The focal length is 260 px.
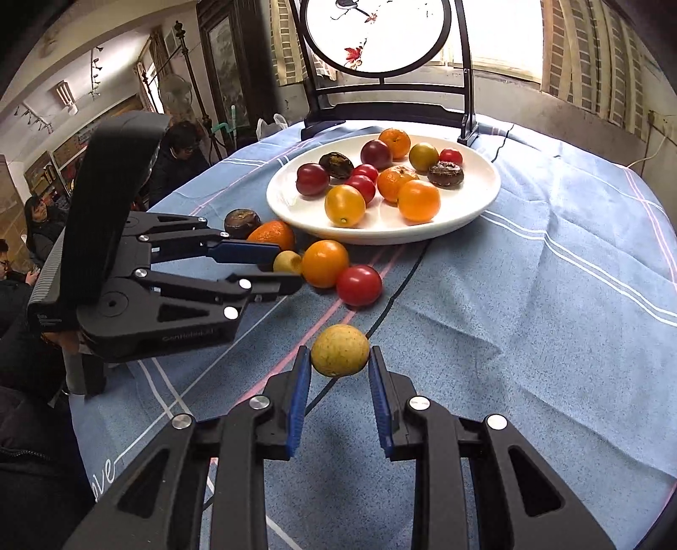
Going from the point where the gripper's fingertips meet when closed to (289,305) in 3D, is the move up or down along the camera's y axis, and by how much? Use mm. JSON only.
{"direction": "up", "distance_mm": 23}

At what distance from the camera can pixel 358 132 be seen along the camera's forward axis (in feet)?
1.468

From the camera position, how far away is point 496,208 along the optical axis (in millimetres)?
233

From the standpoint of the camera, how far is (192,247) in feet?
0.528

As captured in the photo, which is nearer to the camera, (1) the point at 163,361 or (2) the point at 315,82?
(1) the point at 163,361

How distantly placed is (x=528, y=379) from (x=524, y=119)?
43.51 inches

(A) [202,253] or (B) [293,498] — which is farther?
(A) [202,253]

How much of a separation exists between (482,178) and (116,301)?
32.4cm

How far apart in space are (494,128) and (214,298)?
0.592m

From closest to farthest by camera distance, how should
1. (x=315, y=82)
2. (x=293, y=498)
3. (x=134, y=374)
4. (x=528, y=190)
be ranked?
1. (x=293, y=498)
2. (x=134, y=374)
3. (x=528, y=190)
4. (x=315, y=82)

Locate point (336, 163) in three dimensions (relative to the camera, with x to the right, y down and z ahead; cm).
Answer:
(-0.5, -14.0, 27.0)

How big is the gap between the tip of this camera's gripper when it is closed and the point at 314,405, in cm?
3.6

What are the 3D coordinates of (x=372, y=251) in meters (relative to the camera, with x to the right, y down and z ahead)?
(0.027, -0.030, 0.216)

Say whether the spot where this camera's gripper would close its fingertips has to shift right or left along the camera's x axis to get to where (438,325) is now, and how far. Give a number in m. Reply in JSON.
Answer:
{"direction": "right", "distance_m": 0.062}

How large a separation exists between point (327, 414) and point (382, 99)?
1366mm

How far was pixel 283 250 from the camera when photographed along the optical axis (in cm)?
20.8

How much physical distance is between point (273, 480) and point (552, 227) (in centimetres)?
31.8

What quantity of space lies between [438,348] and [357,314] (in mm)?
59

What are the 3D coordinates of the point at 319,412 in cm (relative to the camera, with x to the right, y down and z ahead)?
(-1.2, 7.0, 13.4)

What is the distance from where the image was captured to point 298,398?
85mm

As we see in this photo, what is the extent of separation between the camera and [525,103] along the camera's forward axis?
0.624 m

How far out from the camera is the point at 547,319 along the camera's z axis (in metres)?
0.141

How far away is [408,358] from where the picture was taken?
0.485 feet

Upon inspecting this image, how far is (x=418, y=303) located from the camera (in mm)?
172

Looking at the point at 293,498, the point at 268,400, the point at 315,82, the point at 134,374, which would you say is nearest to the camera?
the point at 268,400

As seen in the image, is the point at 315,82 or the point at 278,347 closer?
the point at 278,347

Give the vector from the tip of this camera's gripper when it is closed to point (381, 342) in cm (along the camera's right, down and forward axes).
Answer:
(2.5, -0.3, 3.1)
